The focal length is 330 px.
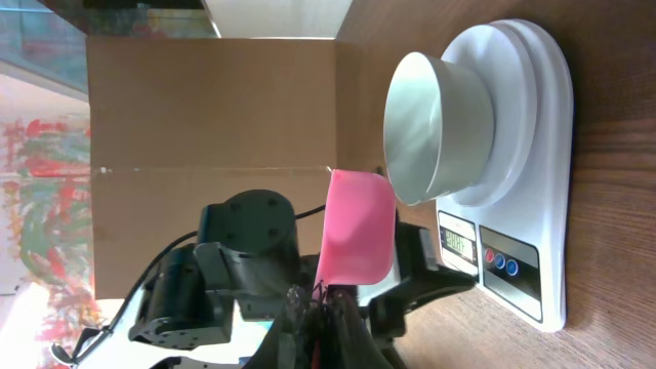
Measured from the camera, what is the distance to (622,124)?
0.601 feet

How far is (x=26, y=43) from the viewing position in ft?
7.675

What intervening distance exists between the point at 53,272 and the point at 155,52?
83.33 inches

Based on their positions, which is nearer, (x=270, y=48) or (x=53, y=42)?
(x=270, y=48)

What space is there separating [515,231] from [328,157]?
869mm

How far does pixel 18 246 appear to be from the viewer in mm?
2252

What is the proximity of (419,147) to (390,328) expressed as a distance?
0.166 meters

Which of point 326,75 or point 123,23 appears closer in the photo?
point 326,75

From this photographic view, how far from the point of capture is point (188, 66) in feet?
3.371

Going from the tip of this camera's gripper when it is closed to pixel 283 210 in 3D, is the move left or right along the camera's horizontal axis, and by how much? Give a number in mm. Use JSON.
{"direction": "left", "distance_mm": 30}

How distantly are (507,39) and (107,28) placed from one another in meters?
2.524

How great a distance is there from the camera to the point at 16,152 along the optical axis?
223.2 cm

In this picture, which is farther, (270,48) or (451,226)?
(270,48)

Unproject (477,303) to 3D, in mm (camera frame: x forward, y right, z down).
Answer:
(327, 150, 119)

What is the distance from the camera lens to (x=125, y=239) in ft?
3.388

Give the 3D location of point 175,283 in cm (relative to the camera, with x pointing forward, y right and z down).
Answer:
(27.7, -12.5, 8.3)

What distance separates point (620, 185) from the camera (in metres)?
0.185

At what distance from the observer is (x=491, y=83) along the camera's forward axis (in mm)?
231

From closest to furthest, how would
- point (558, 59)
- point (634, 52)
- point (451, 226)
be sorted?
point (634, 52), point (558, 59), point (451, 226)

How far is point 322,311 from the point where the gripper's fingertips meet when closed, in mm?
13

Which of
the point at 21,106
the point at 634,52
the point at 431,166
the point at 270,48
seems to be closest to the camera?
the point at 634,52

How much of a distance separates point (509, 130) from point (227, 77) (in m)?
0.976

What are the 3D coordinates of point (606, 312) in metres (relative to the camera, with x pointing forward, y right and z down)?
(0.195, 0.167, 0.076)

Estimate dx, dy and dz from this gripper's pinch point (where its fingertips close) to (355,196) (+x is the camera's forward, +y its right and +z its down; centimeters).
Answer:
(1.6, 1.0, -3.1)

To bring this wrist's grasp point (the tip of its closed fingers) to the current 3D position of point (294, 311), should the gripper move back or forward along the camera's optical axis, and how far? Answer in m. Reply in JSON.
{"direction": "back", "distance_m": 0.018}

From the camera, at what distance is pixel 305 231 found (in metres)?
1.095

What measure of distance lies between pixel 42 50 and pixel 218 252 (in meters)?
3.051
